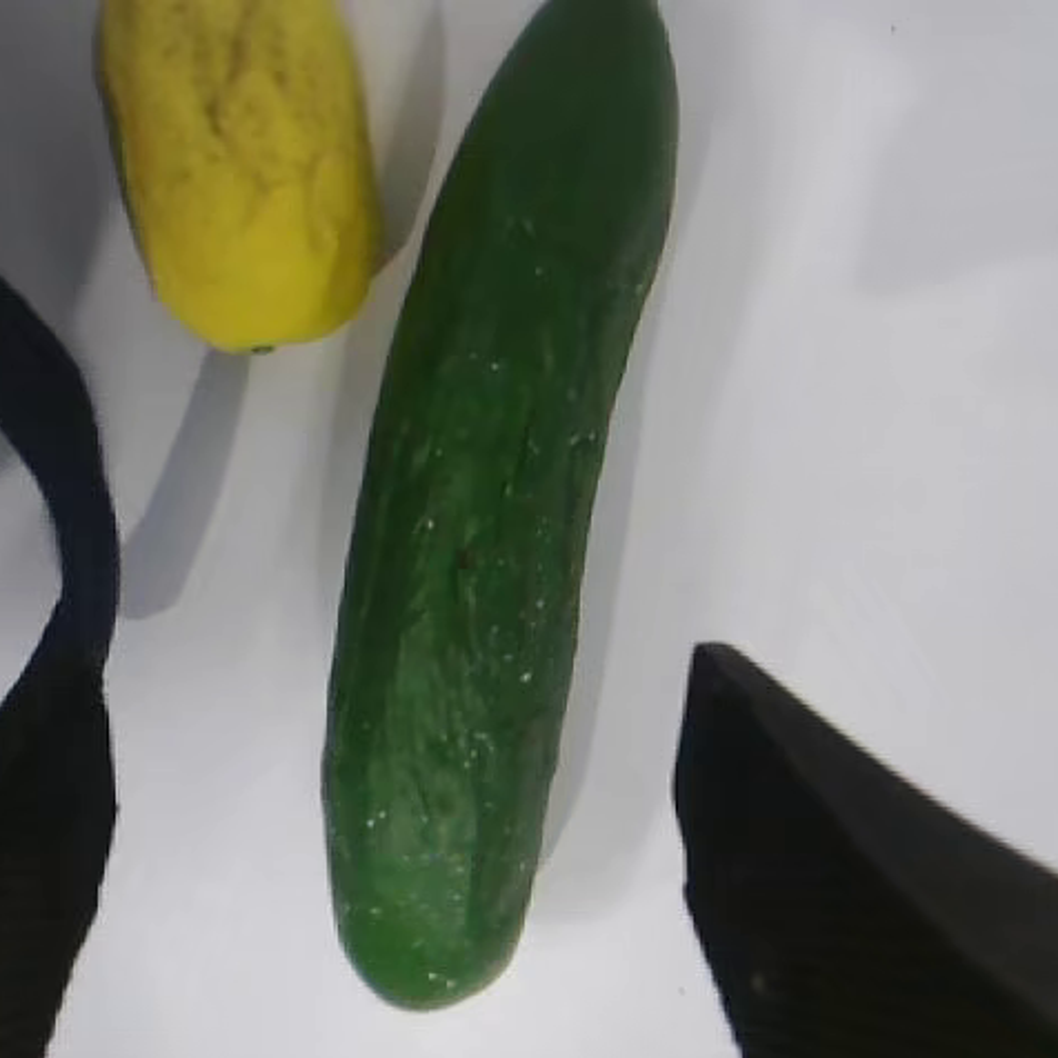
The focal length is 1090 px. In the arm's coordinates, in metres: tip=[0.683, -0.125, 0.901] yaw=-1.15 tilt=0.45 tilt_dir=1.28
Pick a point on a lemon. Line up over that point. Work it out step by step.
Lemon: at (241, 167)
Where the gripper would land: (505, 600)
Offset right in the picture ≈ -0.046 m
Offset up in the picture ≈ 0.070 m
Picture right, in the arm's axes = (cos(yaw), sin(yaw)) = (cos(-1.15), sin(-1.15)) = (0.408, -0.913)
Picture up, in the arm's axes = (-sin(yaw), cos(yaw)) = (0.913, 0.408)
Move = offset right × picture right + offset up × picture up = -0.046 × (0.408, -0.913) + 0.070 × (0.913, 0.408) = (0.045, 0.071) m
New position = tip + move = (0.683, -0.125) + (0.045, 0.071) = (0.728, -0.054) m
Distance to move = √(0.045² + 0.071²) = 0.084 m
Lined up already (within 0.02 m)? 0.084 ≥ 0.02, so no
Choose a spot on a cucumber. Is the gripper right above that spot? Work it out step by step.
Cucumber: at (494, 514)
Where the gripper would land: (505, 600)
Offset right in the picture ≈ -0.001 m
Offset up in the picture ≈ 0.014 m
Picture right, in the arm's axes = (cos(yaw), sin(yaw)) = (cos(-1.15), sin(-1.15)) = (0.408, -0.913)
Picture up, in the arm's axes = (-sin(yaw), cos(yaw)) = (0.913, 0.408)
Move = offset right × picture right + offset up × picture up = -0.001 × (0.408, -0.913) + 0.014 × (0.913, 0.408) = (0.012, 0.007) m
New position = tip + move = (0.683, -0.125) + (0.012, 0.007) = (0.695, -0.118) m
Distance to move = √(0.012² + 0.007²) = 0.014 m
Lined up (within 0.02 m)? 0.014 < 0.02, so yes
